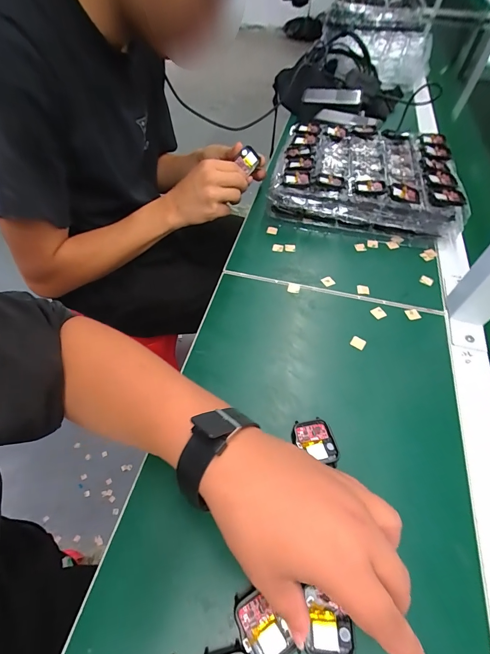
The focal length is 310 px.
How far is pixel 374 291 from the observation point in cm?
44.1

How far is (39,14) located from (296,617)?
62.0 cm

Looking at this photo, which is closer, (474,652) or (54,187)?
(474,652)

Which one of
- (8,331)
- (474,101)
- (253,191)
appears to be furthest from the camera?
(474,101)

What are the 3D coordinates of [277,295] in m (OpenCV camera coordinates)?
(0.043, -0.042, 0.433)

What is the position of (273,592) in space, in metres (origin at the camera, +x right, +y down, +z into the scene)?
(0.017, 0.162, 0.184)

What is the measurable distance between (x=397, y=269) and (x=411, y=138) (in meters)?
0.302

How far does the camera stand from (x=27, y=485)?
857mm

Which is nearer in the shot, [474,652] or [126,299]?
[474,652]

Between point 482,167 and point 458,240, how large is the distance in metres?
1.788

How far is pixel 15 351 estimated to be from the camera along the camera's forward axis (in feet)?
0.694

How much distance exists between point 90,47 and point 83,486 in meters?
1.015

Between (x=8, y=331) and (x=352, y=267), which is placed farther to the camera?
(x=352, y=267)

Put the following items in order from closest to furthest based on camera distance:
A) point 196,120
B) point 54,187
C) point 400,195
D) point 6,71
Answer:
point 6,71 < point 54,187 < point 400,195 < point 196,120

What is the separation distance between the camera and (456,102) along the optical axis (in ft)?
6.156

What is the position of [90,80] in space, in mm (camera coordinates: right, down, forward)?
(-229, -361, 474)

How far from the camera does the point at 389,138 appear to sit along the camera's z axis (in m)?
0.598

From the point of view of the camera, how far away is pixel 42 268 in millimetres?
479

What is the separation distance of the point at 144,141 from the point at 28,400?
23.01 inches

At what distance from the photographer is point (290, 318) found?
0.408m

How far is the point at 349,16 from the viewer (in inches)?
42.14

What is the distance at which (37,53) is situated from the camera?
1.154ft

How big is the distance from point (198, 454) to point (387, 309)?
1.097 ft
